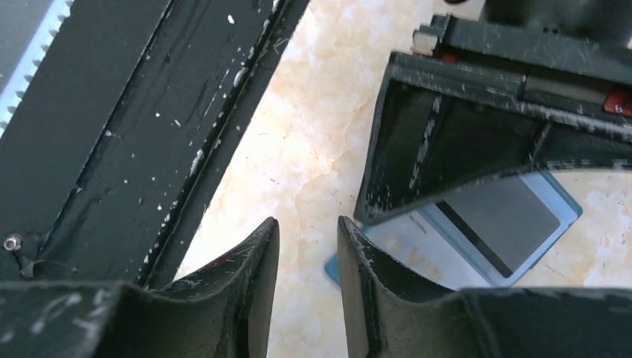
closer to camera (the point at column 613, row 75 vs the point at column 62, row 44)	the point at column 613, row 75
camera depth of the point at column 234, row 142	0.215 m
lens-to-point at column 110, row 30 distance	0.206 m
